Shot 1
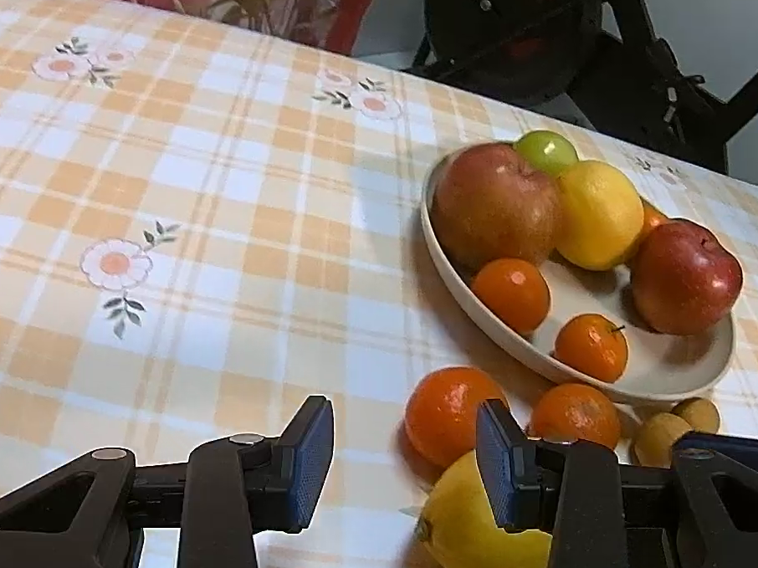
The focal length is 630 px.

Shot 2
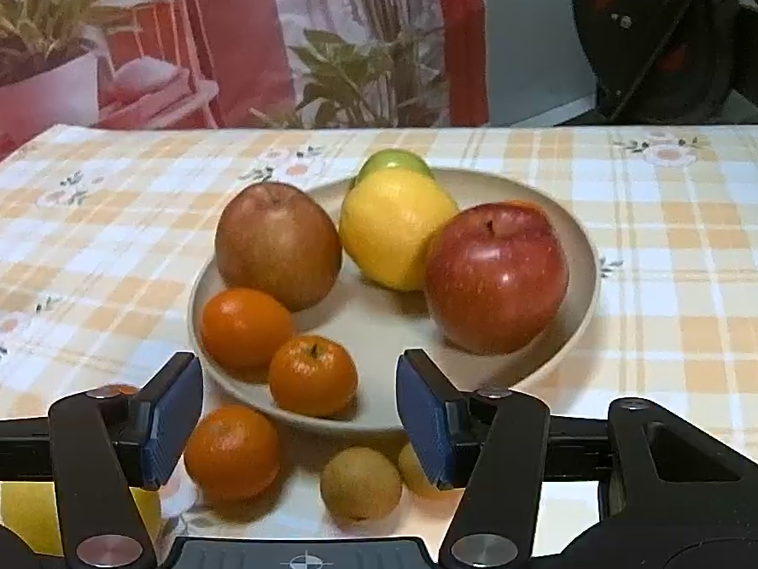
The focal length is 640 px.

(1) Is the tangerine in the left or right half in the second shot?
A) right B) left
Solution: B) left
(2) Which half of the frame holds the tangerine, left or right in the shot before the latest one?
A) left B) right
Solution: B) right
